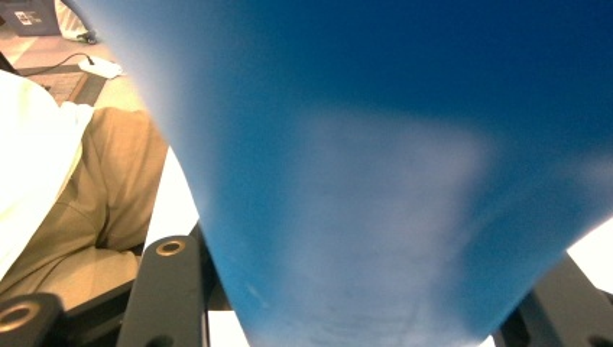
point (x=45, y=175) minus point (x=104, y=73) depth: -1.155 m
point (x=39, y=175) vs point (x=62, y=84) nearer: Point (x=39, y=175)
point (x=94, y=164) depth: 0.340 m
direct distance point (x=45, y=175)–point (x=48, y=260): 0.082 m
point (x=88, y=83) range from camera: 1.404 m
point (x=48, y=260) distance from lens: 0.271 m
